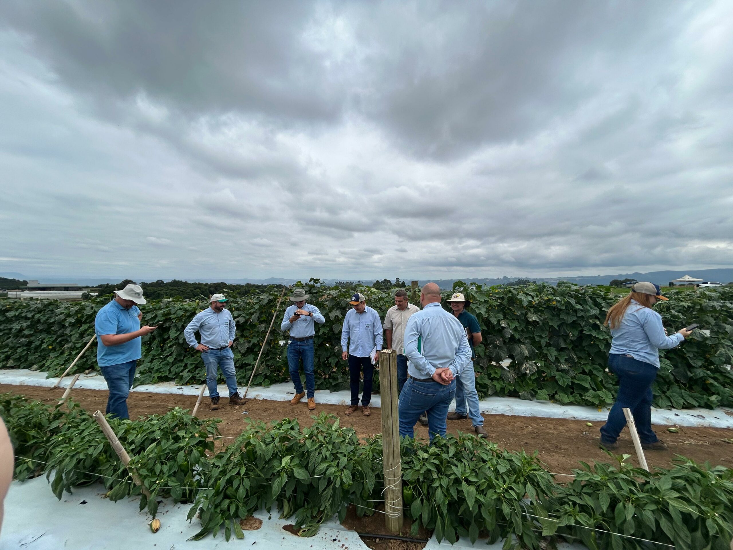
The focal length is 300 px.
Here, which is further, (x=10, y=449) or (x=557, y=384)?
(x=557, y=384)

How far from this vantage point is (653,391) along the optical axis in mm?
4895

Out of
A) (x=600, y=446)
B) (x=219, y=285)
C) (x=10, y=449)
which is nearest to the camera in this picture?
(x=10, y=449)

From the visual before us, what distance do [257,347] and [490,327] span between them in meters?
4.59

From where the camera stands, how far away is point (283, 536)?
7.16ft

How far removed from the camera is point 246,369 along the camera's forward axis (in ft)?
20.3

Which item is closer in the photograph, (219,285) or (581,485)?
(581,485)

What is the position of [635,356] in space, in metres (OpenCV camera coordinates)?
(3.02, 0.91, 3.39)

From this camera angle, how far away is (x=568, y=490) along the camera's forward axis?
2.10 m

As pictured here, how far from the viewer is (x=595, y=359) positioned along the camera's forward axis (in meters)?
5.09

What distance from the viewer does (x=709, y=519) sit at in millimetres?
1703

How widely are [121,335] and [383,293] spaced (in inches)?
158

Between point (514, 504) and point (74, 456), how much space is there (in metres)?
3.38

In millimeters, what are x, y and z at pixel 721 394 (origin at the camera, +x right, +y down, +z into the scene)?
(5476, 1849, 4672)

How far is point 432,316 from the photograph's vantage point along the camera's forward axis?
2938 mm

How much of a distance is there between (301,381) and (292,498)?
3466mm

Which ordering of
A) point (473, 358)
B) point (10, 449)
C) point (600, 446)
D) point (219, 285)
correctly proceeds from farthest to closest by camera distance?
point (219, 285), point (473, 358), point (600, 446), point (10, 449)

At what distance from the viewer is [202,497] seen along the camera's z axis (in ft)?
7.42

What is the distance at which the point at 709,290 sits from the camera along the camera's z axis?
5.41 m

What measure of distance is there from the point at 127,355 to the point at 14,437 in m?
1.12

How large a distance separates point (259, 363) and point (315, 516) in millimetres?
4259

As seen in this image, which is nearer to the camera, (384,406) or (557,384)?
(384,406)

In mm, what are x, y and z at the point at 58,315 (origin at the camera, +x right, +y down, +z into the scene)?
(-7986, 1043, 7852)
